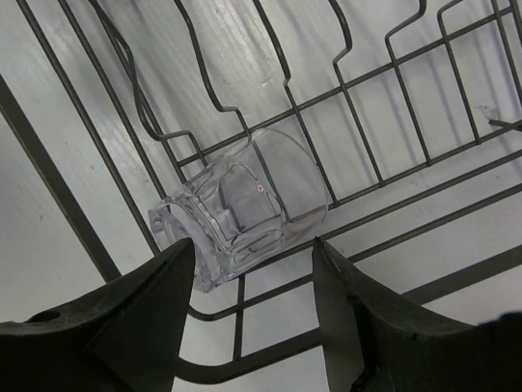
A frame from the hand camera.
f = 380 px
Tell me the distance from the viewpoint to the dish rack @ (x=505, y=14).
A) 11.9 cm
B) 43.0 cm
C) 22.6 cm
C
For alignment with the dish rack, what lateral step should the arm take?
A) left: 14.9 cm
B) right: 14.9 cm
B
